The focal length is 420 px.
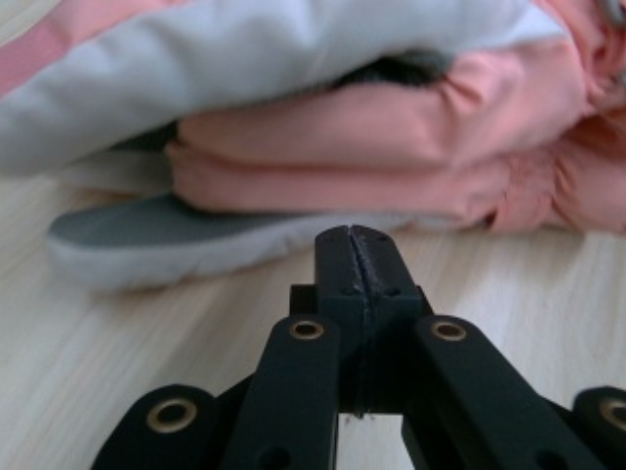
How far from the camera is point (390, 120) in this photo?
0.113m

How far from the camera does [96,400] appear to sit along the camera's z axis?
0.120 m

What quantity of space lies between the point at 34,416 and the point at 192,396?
0.087 metres

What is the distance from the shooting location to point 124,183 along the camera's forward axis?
14.2 cm

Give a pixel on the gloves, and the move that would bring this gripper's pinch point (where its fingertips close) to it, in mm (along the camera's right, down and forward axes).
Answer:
(368, 118), offset (5, -37, 0)

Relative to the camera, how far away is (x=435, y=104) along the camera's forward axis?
114 millimetres

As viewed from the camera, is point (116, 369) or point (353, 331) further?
point (116, 369)

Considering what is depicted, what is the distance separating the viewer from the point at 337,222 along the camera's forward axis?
126mm

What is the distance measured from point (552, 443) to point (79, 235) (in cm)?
11.7

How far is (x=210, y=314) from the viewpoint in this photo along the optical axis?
136 millimetres

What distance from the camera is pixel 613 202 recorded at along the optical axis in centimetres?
14.4

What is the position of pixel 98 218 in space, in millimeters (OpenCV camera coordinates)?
(-63, -5, 124)

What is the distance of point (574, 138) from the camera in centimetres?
14.7

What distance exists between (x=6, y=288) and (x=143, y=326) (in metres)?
0.044

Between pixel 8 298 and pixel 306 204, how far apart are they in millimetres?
95

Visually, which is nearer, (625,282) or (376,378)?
(376,378)

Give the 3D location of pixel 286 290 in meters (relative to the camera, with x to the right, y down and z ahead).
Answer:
(-0.009, 0.019, 0.144)

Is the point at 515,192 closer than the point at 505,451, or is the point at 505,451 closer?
the point at 505,451
